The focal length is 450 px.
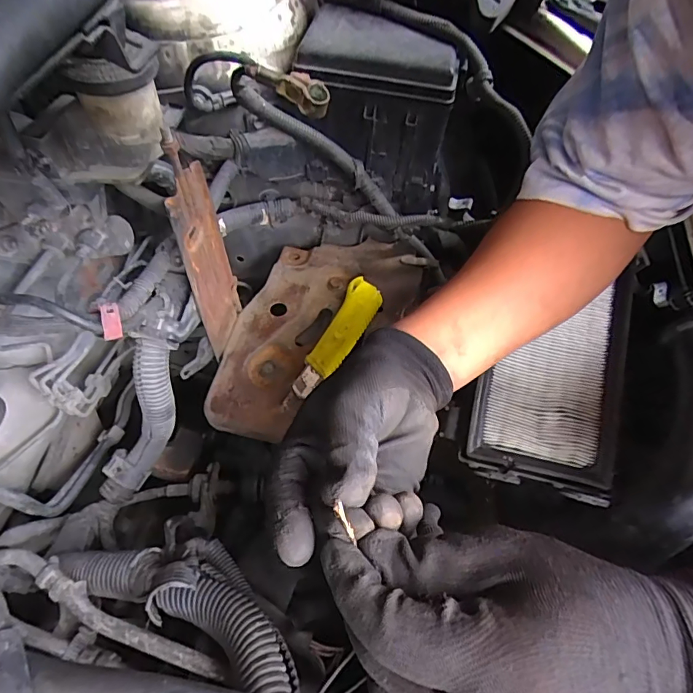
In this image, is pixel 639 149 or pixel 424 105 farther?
pixel 424 105

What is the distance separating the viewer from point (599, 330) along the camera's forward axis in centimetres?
41.9

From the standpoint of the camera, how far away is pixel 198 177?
31.4 cm

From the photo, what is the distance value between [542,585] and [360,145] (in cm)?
38.2

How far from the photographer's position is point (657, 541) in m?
0.352

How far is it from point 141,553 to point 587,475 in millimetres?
353

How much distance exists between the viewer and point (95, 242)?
0.367 m

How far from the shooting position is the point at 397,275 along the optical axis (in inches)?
19.68

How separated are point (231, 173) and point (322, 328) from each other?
17.2 cm

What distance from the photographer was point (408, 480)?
271 millimetres

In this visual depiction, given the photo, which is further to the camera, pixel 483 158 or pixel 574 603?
pixel 483 158

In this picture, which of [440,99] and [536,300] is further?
[440,99]

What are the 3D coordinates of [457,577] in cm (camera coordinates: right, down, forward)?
(4.6, 9.6, 18.9)

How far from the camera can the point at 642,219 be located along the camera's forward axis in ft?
1.030

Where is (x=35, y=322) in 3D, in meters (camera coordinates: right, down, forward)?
(-0.205, -0.016, 0.290)

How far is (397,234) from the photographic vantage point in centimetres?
47.4

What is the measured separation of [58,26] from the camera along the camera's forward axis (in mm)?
138

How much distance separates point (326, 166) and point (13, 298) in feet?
0.970

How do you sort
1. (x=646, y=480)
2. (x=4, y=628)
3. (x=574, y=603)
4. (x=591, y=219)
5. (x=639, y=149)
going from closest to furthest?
(x=574, y=603), (x=4, y=628), (x=639, y=149), (x=591, y=219), (x=646, y=480)

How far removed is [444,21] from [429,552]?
0.407 m

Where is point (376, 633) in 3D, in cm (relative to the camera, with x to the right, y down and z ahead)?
(1.1, 10.4, 16.5)

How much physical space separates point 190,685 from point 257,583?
0.151m

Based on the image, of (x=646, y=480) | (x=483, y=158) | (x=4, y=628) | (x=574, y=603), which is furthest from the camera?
(x=483, y=158)
